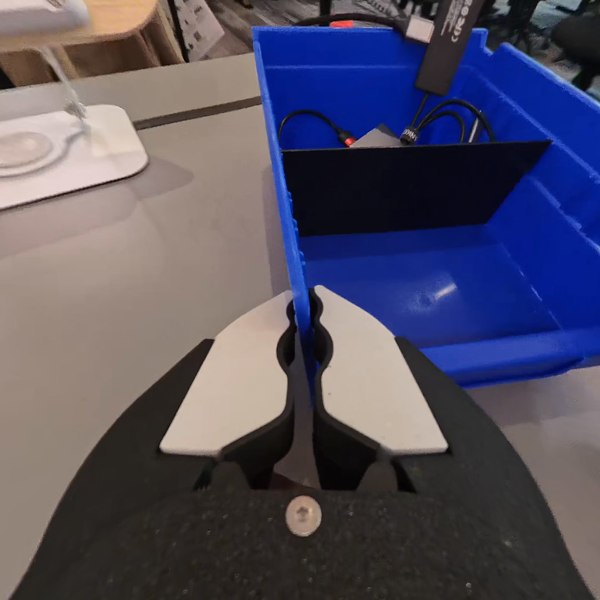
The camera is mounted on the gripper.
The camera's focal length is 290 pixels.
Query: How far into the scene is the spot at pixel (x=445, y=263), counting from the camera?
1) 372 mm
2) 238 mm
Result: 2
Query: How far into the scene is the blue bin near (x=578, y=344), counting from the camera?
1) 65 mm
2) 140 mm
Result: 2
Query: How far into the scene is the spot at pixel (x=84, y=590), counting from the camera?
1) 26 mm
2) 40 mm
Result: 2
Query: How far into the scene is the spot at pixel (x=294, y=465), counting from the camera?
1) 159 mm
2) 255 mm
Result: 1
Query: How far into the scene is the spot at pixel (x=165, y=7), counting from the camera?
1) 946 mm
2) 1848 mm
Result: 2
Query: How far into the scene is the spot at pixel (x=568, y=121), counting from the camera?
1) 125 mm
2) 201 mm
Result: 2
